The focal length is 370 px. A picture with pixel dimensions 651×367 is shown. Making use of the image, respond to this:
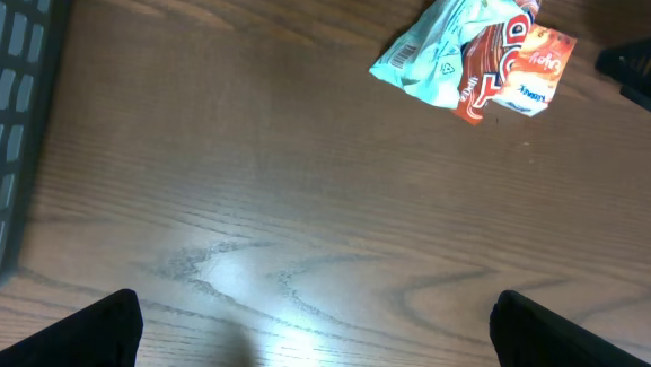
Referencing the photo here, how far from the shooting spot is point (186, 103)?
31.4 centimetres

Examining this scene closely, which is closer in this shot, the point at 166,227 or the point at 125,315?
the point at 125,315

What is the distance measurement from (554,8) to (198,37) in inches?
13.07

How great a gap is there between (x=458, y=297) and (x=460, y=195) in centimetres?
10.1

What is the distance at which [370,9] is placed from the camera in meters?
0.327

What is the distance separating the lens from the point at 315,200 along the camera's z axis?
33.6cm

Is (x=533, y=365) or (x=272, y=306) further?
(x=272, y=306)

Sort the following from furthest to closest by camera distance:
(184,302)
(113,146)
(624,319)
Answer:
(624,319)
(184,302)
(113,146)

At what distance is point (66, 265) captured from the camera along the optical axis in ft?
1.025

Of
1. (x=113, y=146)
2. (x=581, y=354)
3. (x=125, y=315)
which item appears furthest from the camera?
(x=113, y=146)

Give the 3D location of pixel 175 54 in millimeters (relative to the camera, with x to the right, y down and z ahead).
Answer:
(-129, -110, 309)

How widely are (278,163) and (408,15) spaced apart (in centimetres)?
17.9

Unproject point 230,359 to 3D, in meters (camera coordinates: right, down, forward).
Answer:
(-0.089, 0.165, 0.340)

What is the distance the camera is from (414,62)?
295 mm

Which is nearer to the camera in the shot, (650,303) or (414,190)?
(414,190)

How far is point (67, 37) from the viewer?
295 millimetres

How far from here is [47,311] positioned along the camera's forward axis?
12.36 inches

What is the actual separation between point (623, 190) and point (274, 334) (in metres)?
0.377

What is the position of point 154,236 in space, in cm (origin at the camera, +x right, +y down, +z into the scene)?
(-15.2, 4.7, 32.0)

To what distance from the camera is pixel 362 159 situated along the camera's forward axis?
339 mm

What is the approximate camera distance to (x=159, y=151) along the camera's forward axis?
0.314 metres

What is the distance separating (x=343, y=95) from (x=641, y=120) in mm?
304

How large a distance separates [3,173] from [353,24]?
29.5 centimetres
